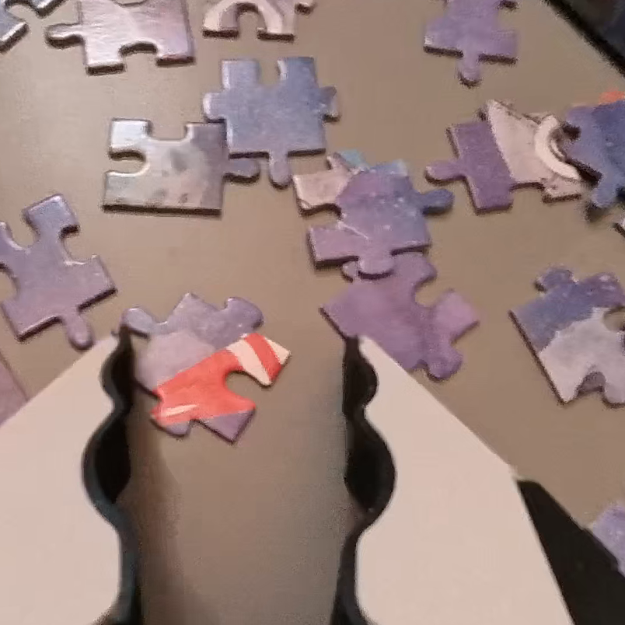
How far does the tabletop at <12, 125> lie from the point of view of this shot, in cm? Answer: The depth is 17.1 cm.
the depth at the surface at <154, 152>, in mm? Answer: Somewhere near 173 mm.
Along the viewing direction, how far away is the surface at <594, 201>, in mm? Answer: The surface at <594, 201> sits about 184 mm away.
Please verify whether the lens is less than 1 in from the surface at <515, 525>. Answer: no
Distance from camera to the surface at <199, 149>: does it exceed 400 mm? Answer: no
